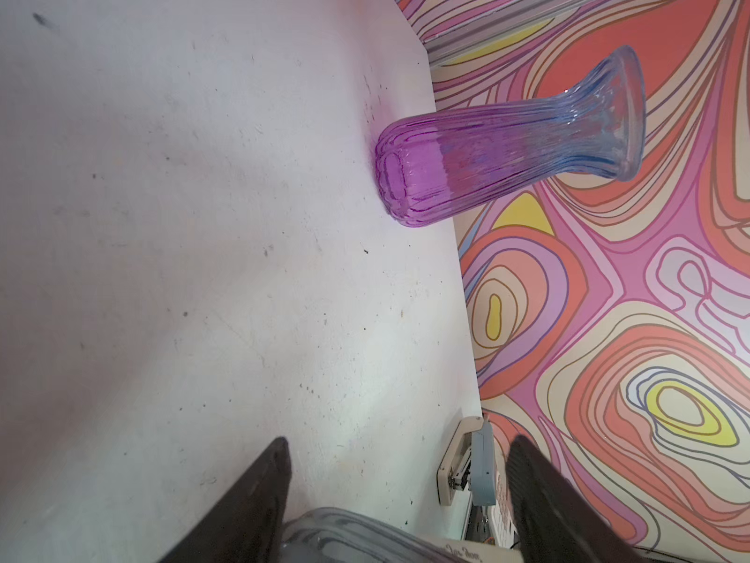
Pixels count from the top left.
In the pointing direction, the distance still to close between the jaws and the vase at pixel (454, 159) is 25.2 centimetres.
To aim directly at the vase at pixel (454, 159), the end effector must shift, in its own camera frame, up.
The lateral offset of the vase at pixel (454, 159) from the gripper fingertips is 5.6 centimetres to the right.
